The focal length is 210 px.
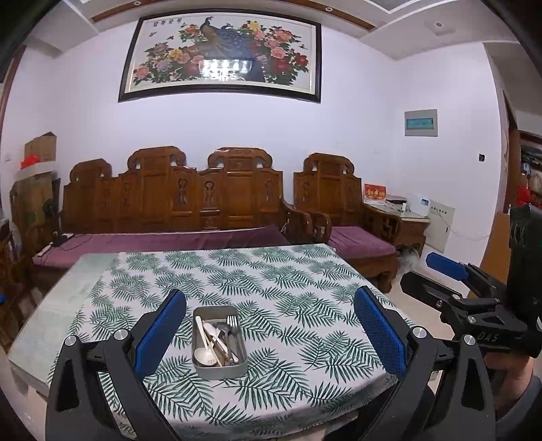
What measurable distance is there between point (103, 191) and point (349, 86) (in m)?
2.496

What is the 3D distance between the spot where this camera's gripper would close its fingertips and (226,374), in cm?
37.3

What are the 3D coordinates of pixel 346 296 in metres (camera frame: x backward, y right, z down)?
(-0.697, 0.276, 0.238)

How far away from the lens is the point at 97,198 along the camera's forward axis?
1.332 meters

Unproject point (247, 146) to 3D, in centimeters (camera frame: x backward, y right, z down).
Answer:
(-162.1, -19.4, -70.1)

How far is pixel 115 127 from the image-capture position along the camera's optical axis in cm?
126.6

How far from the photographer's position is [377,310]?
0.291ft

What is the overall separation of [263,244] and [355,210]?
103.4 centimetres

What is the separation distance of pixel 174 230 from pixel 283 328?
1.301m

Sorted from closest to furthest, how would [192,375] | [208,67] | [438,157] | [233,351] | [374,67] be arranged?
[192,375] < [233,351] < [208,67] < [438,157] < [374,67]

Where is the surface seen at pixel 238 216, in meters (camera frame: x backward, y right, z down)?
(-1.655, -0.258, -0.114)

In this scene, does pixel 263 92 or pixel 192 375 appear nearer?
pixel 192 375

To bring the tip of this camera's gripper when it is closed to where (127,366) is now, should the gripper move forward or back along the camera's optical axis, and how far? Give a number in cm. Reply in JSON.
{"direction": "back", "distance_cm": 8.0}

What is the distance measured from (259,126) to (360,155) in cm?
104.2

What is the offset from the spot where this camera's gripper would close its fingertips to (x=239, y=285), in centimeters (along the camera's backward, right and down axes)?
(-61.7, -11.5, 16.5)

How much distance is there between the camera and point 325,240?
126.2 cm

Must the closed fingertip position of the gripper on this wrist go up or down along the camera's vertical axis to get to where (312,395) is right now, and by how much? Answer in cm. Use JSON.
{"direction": "down", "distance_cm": 31.9}

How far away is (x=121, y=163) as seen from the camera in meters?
1.383

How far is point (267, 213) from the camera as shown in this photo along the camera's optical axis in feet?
5.606

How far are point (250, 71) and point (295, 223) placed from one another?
1.354 meters

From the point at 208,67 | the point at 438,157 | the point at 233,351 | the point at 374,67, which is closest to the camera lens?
the point at 233,351

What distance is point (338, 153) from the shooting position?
181.6 centimetres

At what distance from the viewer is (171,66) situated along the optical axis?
1.212 meters

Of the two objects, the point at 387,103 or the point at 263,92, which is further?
the point at 387,103

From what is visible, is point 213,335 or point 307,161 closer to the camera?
point 213,335

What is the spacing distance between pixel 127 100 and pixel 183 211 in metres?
1.159

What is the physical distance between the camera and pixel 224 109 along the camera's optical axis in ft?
4.853
